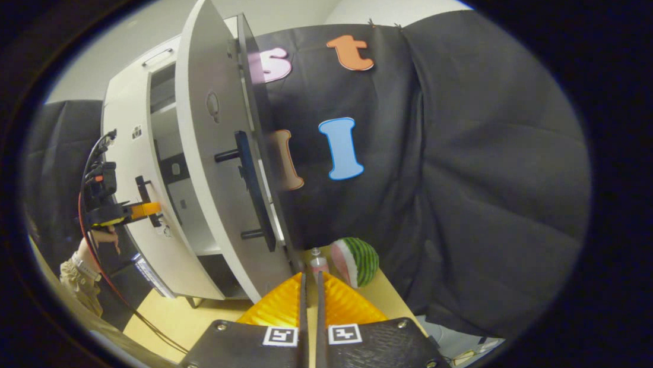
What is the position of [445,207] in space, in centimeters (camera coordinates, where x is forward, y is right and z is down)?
(48.0, 35.9, 7.1)

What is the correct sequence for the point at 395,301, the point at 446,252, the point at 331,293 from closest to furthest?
the point at 331,293
the point at 395,301
the point at 446,252

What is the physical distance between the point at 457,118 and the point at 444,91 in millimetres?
90

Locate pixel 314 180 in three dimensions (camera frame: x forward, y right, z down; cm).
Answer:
(53.9, -3.3, -1.2)

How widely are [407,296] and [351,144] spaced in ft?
2.725

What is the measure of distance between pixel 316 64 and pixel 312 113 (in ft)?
0.587

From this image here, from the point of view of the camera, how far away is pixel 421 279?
622 millimetres

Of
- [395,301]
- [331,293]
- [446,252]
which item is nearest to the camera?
[331,293]

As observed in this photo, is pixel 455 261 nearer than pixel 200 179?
No

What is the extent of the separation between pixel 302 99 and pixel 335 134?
14.8 cm

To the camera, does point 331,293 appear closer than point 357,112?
Yes

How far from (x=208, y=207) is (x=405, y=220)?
60.6cm

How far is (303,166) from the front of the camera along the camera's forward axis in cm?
53.0

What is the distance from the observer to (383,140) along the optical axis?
0.490m

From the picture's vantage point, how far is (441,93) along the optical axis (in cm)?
38.4

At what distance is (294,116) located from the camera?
49.5 cm

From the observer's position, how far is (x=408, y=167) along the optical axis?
51.4 centimetres

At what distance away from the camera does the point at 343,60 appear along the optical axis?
43.0cm

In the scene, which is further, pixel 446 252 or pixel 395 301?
pixel 446 252

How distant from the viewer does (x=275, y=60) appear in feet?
1.502

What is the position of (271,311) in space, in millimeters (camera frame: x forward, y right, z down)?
(77, -28, 78)

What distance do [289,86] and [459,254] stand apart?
778 millimetres

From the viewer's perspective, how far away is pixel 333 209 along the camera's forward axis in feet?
1.847
